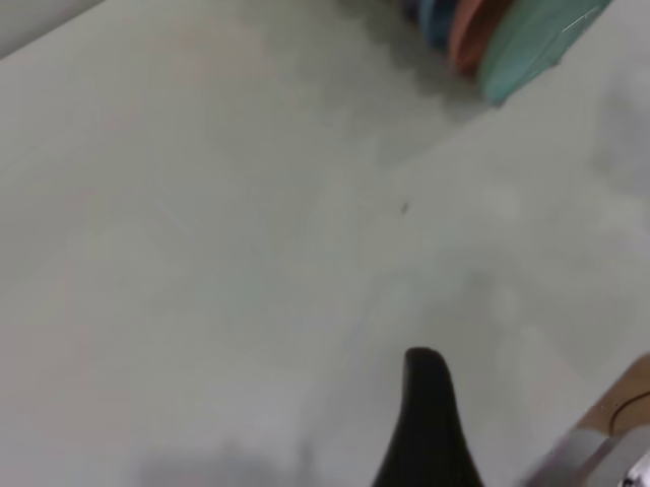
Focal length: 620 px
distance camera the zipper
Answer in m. not in view
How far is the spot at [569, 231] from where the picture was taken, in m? about 0.582 metres
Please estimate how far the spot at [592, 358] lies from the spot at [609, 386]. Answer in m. about 0.027 metres
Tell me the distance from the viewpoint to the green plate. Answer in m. about 0.505 metres
